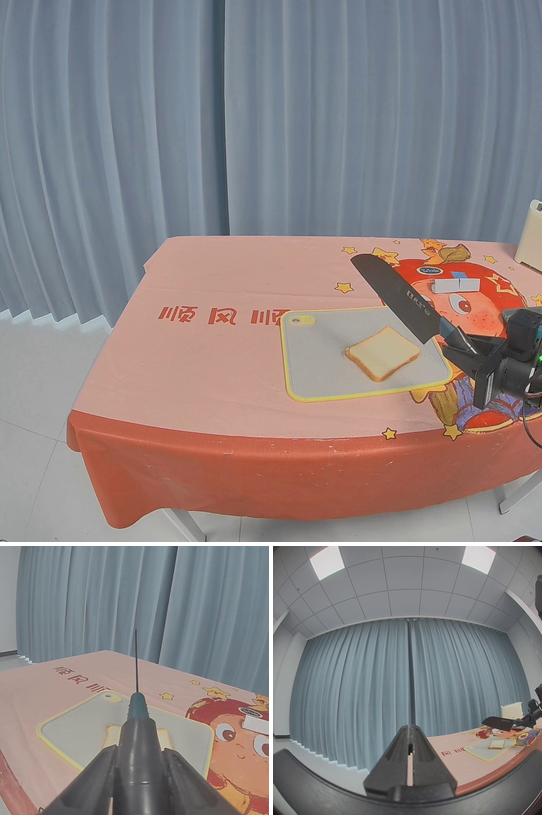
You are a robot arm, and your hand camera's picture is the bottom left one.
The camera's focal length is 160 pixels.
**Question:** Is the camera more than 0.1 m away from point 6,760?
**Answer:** Yes.

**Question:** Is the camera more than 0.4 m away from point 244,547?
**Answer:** Yes.

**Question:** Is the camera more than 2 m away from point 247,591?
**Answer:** No.

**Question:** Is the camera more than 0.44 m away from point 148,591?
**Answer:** Yes.

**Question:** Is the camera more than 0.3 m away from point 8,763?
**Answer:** No.

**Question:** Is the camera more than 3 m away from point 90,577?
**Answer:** No.

